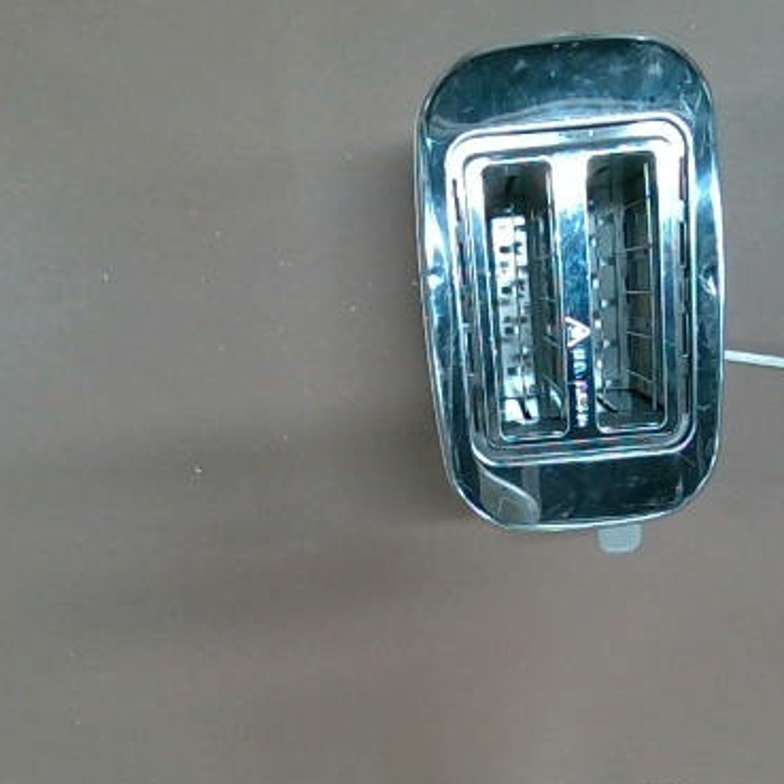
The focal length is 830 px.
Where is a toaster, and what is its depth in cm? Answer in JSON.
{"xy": [570, 279], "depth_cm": 42.4}
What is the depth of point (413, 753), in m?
0.690
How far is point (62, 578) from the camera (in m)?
0.657
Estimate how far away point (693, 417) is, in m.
0.438
